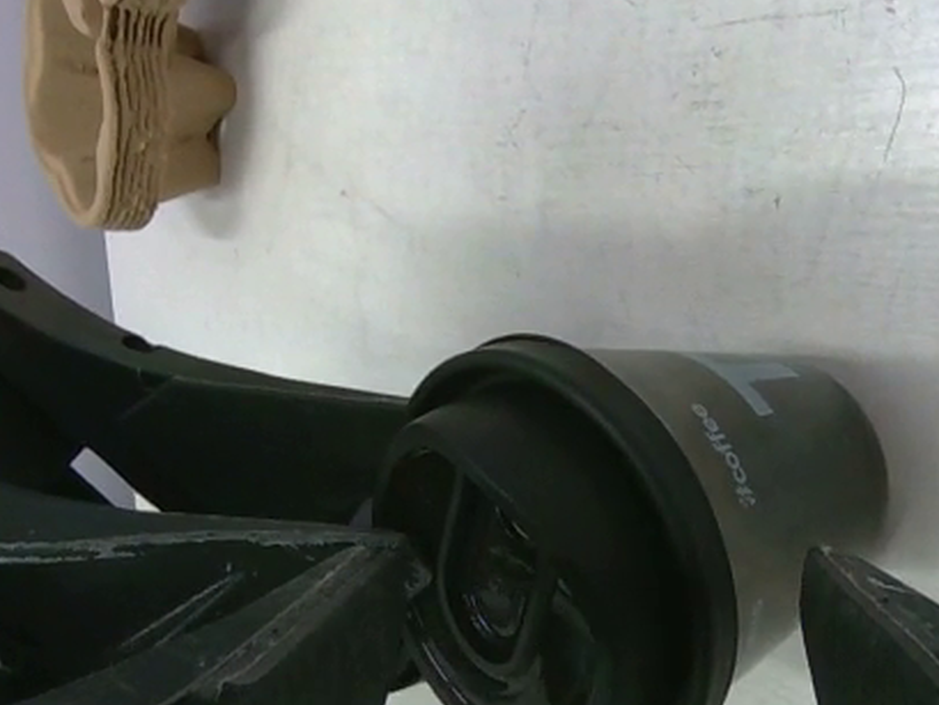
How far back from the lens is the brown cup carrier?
15.0 inches
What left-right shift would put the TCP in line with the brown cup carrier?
Left: 7.9 inches
